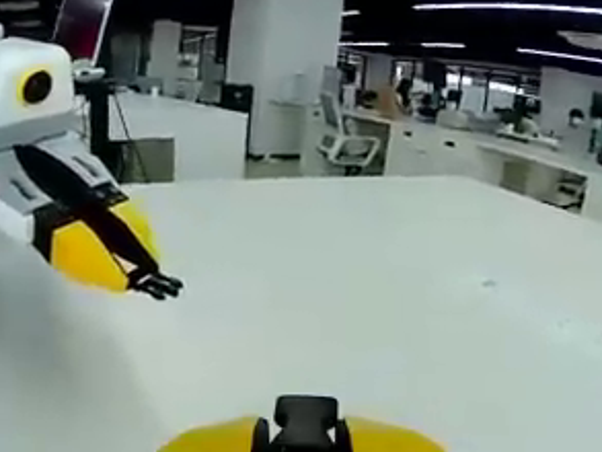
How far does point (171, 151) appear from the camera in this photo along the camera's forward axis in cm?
203.8

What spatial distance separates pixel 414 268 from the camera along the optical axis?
45.0 cm

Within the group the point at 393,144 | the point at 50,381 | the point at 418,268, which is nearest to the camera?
the point at 50,381

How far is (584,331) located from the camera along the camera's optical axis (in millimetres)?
336

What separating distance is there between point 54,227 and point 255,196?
489 mm

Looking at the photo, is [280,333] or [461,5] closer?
[280,333]

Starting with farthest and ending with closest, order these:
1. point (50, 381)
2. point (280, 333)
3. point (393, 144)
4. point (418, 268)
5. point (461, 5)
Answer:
point (461, 5) → point (393, 144) → point (418, 268) → point (280, 333) → point (50, 381)

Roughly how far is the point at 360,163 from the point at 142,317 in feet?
10.021

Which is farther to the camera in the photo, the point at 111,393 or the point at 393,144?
the point at 393,144

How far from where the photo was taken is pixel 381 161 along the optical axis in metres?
3.270

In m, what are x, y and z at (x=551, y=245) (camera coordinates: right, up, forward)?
(0.384, -0.028, 0.589)

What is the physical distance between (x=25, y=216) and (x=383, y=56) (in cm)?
527.2

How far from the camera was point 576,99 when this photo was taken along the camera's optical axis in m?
3.962

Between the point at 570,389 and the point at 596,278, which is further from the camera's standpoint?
the point at 596,278

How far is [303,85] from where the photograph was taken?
13.836 ft

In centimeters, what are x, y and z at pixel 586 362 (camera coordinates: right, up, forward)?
(23.3, -11.0, 28.7)

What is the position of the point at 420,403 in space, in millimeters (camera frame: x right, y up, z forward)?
(73, -108, 244)

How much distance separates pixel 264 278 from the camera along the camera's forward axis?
39.5 cm

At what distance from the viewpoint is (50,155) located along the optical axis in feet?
0.757

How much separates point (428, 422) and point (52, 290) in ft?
1.000

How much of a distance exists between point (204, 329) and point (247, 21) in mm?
4787

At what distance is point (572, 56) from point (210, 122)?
4.373 metres

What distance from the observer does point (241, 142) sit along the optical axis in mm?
2192
